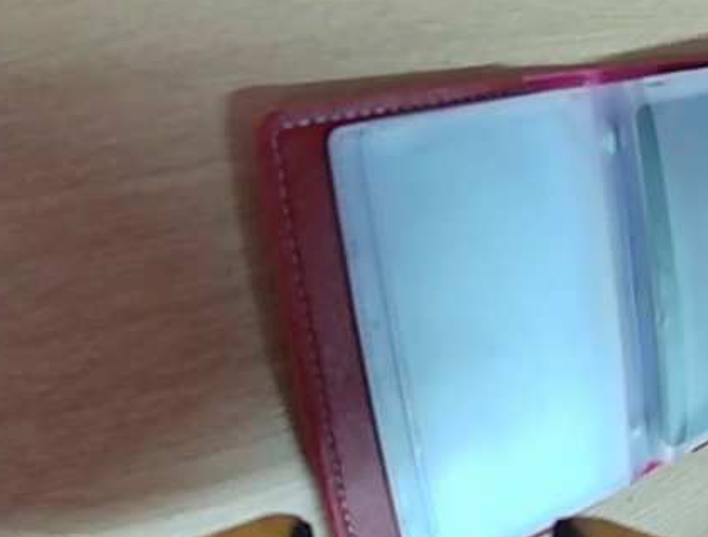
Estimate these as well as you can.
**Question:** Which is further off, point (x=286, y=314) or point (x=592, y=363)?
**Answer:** point (x=592, y=363)

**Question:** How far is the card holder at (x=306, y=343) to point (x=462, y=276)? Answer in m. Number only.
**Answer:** 0.032

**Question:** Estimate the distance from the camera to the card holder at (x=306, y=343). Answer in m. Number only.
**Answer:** 0.127

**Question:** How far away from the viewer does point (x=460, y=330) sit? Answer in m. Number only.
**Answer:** 0.136

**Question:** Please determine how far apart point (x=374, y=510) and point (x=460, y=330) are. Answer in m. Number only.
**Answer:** 0.040

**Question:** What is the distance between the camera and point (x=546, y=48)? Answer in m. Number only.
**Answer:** 0.146

